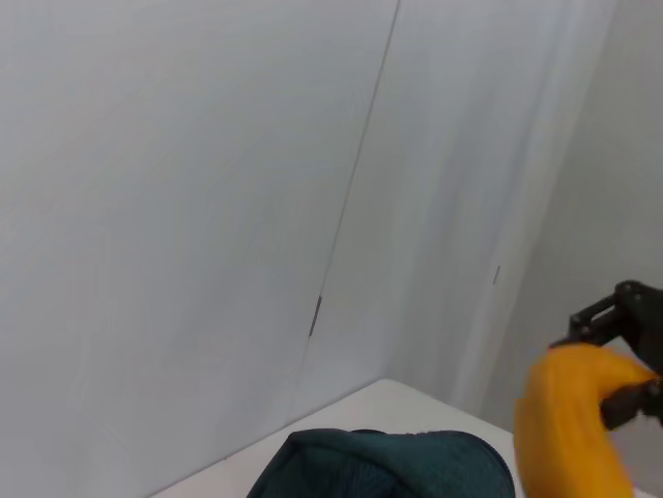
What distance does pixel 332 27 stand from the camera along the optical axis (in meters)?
0.48

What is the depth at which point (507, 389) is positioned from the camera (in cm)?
160.0

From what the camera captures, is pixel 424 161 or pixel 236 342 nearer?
pixel 236 342

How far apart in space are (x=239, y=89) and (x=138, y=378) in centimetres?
20.1

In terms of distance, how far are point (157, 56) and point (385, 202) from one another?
366 millimetres

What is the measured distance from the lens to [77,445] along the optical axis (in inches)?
15.36

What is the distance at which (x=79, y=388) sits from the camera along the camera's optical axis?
376 mm

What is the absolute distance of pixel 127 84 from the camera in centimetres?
33.4

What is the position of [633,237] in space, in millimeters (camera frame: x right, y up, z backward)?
(711, 34, -1467)

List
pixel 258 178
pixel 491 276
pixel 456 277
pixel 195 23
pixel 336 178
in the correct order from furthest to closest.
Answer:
pixel 491 276 → pixel 456 277 → pixel 336 178 → pixel 258 178 → pixel 195 23

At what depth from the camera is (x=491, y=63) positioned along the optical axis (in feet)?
2.67

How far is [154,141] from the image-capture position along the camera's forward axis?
0.36m

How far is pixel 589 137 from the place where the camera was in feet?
4.92

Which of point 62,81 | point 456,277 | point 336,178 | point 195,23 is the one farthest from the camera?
point 456,277

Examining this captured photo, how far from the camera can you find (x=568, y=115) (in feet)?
4.50

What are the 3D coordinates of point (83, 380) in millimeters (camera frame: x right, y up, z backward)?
(-142, -76, -376)

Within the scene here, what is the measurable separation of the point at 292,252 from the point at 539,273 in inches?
45.64

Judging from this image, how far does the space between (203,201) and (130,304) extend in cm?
8.1

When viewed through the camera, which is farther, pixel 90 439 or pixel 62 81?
pixel 90 439

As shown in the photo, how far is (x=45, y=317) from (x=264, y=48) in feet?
0.72

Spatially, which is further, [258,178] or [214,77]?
[258,178]

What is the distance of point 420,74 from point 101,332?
41.9cm

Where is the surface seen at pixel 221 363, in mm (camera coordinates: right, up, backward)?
(-82, -88, -499)
